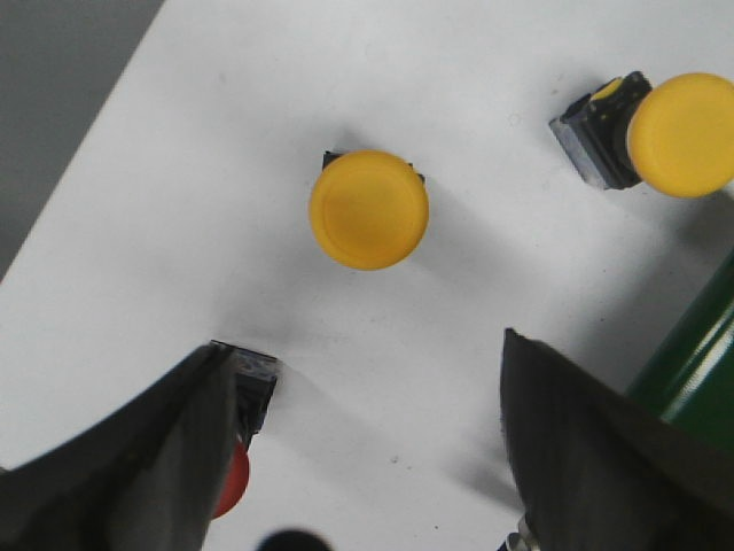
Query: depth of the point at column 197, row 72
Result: Close to 237 mm.
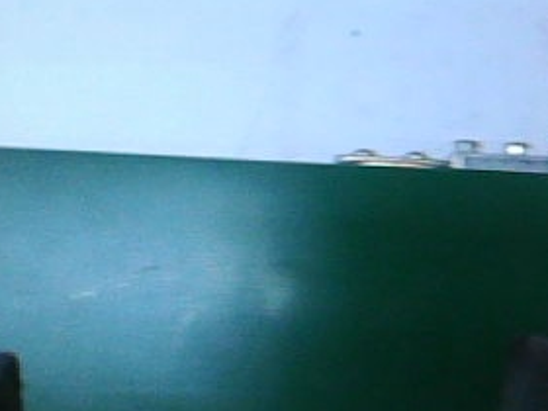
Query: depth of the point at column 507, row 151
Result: Close to 344 mm.
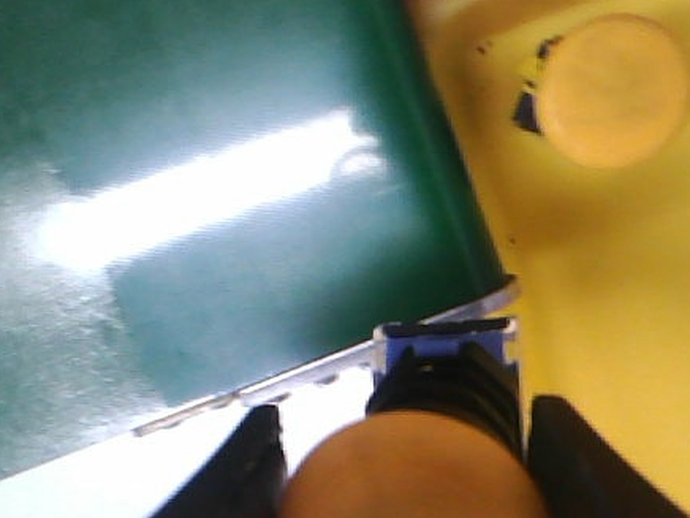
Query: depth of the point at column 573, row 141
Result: Close to 191 mm.
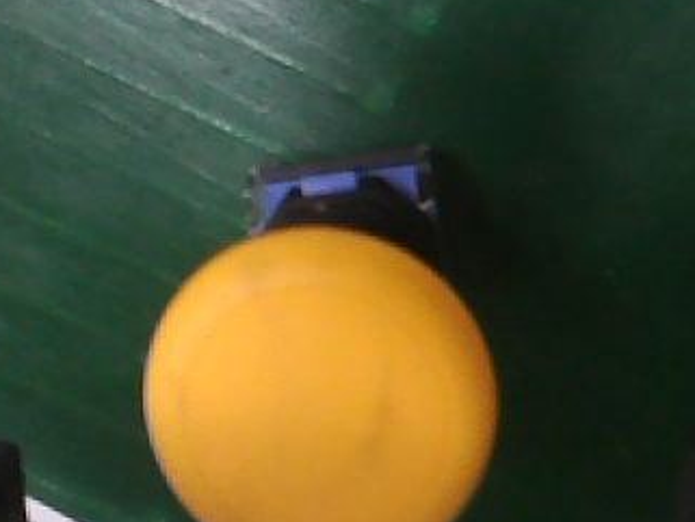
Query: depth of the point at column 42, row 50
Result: Close to 183 mm.
